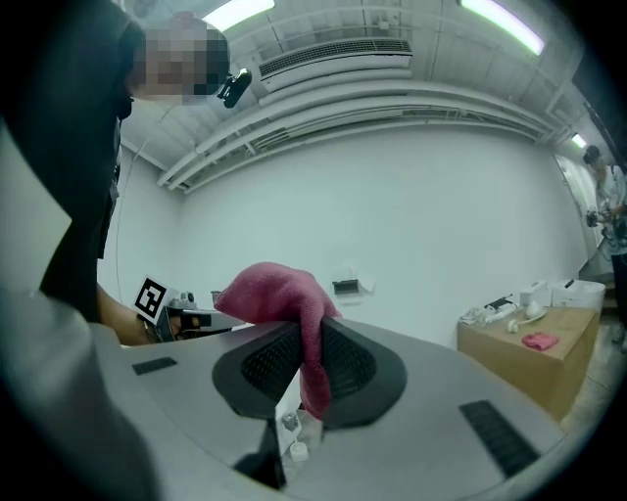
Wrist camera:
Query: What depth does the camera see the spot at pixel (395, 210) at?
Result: 103.7 centimeters
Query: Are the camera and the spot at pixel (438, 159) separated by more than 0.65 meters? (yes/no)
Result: yes
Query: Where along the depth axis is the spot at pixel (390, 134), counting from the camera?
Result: 115.9 centimeters
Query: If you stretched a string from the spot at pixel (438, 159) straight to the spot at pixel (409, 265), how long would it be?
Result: 105.6 centimeters
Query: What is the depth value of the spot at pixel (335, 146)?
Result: 127.2 centimeters
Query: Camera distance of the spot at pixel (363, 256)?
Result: 103.7 centimeters
